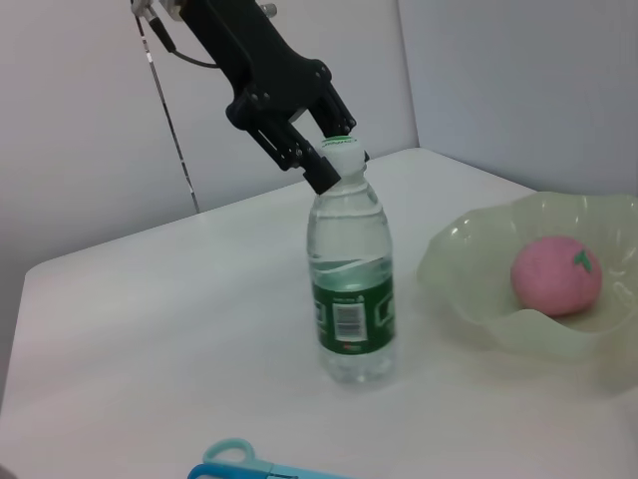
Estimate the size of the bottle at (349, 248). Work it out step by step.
Actual size ≈ 18.7 cm
Edge pixels: (344, 136), (355, 383)
Apparent size = √((355 − 344)² + (383 − 136)²) = 247 px
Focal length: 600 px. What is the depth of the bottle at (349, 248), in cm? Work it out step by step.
Depth = focal length × actual size / apparent size = 600 × 18.7 / 247 = 45.4 cm
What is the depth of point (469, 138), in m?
0.823
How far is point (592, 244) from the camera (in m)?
0.531
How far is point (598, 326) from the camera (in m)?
0.462
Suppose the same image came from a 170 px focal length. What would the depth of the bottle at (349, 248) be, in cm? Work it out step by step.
Depth = focal length × actual size / apparent size = 170 × 18.7 / 247 = 12.9 cm
